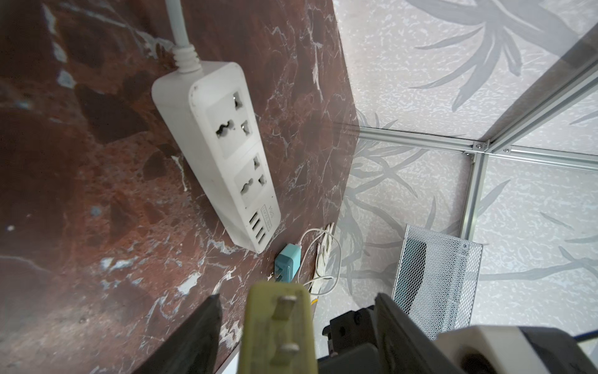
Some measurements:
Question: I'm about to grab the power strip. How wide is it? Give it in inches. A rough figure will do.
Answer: 2in

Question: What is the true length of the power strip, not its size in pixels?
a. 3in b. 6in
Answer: b

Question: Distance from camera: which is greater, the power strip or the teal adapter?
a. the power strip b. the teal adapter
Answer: b

